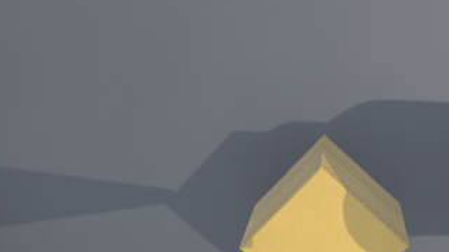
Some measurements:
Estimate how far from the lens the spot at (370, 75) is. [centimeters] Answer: 20.2cm.
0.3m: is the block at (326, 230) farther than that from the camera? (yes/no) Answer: No.
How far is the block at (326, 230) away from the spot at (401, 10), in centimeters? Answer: 7.7cm.
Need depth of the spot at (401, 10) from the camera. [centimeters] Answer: 19.4cm.
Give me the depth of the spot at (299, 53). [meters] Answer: 0.204m.
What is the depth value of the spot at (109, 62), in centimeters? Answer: 21.8cm.
